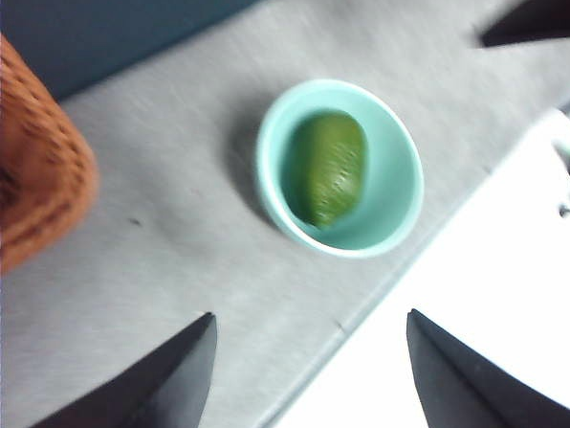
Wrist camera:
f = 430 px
Query: Measured only along the gripper's pointing direction, how far away from the fingertips is the avocado (inches)? Leave out the unit.
Result: 7
Query: Find the depth of the bowl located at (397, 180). Give it in inches. Leave out the unit.
Result: 13
Query: Would the tool's pointing direction hit within 1 inch of the bowl? Answer yes or no.
Result: no
Query: Which way to the avocado from the tool tip, left or right?
Result: right
